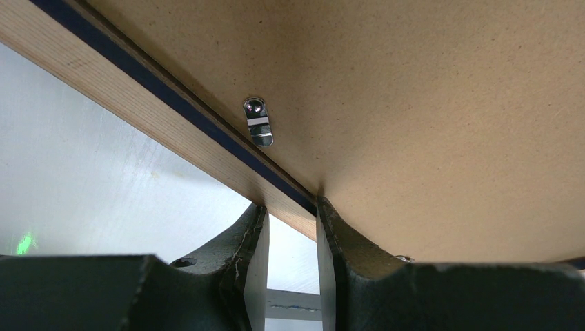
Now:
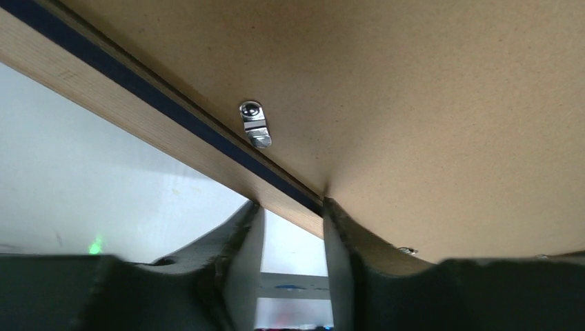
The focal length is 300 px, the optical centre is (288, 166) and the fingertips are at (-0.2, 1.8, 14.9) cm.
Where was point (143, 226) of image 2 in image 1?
[101, 218]
